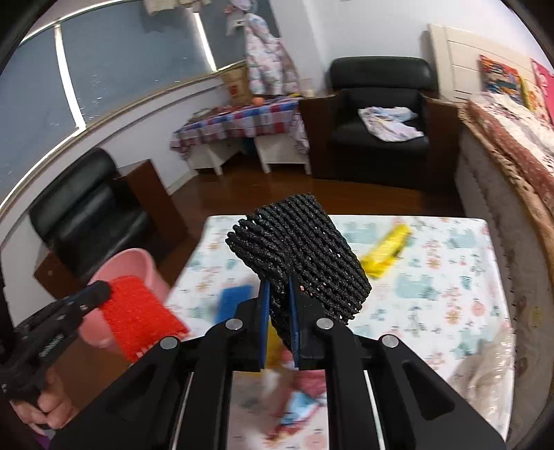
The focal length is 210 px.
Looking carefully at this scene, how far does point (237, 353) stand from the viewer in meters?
0.066

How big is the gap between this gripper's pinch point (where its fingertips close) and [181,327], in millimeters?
105

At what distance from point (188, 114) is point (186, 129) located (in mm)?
324

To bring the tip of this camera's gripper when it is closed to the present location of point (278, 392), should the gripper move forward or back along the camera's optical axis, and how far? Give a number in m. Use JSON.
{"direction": "forward", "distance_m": 0.047}

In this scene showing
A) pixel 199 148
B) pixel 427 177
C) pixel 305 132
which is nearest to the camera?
pixel 427 177

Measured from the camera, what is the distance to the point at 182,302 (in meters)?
0.292

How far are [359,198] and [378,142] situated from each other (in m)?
0.340

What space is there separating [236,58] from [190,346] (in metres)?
2.468

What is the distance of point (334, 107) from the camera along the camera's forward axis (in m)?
1.084

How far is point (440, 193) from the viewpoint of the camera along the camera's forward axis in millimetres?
978

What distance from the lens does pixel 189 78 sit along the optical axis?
1.673 metres

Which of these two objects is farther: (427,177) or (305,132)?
(305,132)

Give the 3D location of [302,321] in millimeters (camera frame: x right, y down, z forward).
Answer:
(10, 39, 83)

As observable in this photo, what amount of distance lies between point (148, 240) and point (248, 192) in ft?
2.517

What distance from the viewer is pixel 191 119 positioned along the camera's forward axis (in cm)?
180.3

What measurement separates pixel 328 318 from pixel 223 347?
1.70 inches

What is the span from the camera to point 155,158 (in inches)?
64.80

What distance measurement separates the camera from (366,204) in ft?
3.593

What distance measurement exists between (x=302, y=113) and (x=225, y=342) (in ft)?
4.134

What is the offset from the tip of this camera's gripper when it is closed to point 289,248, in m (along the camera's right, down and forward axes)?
(0.006, -0.024, 0.003)

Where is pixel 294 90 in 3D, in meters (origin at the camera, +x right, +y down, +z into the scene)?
(0.132, -1.131, 1.488)

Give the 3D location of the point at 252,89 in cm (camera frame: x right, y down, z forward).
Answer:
(-19.3, -104.9, 136.5)

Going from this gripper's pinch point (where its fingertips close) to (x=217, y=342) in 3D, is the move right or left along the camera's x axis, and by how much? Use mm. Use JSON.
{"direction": "left", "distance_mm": 23}

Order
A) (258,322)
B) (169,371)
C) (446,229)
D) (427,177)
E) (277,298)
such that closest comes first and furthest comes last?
(169,371)
(258,322)
(277,298)
(446,229)
(427,177)

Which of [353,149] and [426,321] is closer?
[426,321]

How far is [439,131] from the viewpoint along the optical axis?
76.0 centimetres

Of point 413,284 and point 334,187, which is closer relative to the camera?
point 413,284
